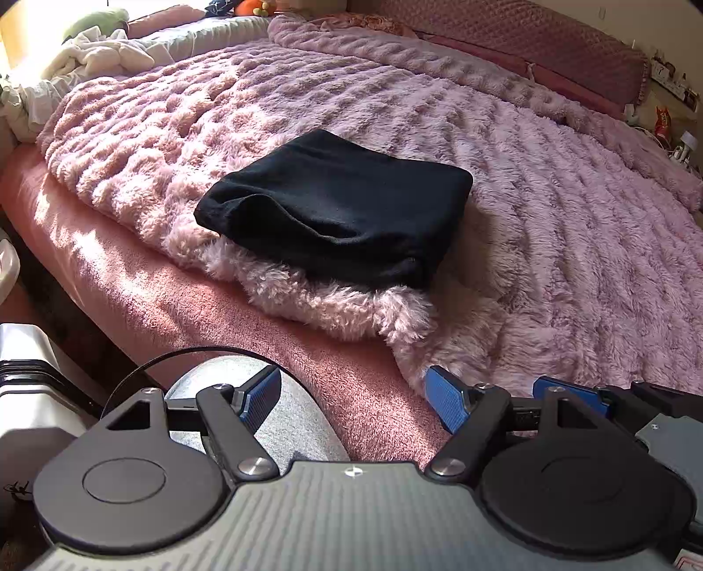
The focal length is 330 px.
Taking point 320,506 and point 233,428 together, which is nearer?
point 320,506

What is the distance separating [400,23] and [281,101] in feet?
4.827

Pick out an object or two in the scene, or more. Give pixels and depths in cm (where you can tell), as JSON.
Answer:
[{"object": "black pants", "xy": [338, 206], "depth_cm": 29.5}, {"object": "grey-clad knee", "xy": [286, 421]}, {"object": "fluffy pink blanket", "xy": [548, 211], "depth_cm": 38.4}, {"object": "salmon sheet", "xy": [145, 289], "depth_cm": 26.6}, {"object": "padded headboard", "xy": [548, 39]}]

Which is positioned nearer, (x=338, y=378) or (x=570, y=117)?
(x=338, y=378)

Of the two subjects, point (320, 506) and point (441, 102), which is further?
point (441, 102)

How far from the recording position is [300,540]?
4.3cm

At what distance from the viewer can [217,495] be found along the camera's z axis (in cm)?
5.0

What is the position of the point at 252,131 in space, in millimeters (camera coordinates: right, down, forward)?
(-146, -230, 418)

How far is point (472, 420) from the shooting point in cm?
7.9

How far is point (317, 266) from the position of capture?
0.845 ft

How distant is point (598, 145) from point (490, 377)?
2.580ft

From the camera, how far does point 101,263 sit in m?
0.278

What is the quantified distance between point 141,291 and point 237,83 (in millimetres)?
516

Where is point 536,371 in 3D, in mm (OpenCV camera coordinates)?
(151, 66, 238)

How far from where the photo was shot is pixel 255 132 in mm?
416

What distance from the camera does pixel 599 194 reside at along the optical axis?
0.432m

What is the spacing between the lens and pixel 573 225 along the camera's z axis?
37.5 cm

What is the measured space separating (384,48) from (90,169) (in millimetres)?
917
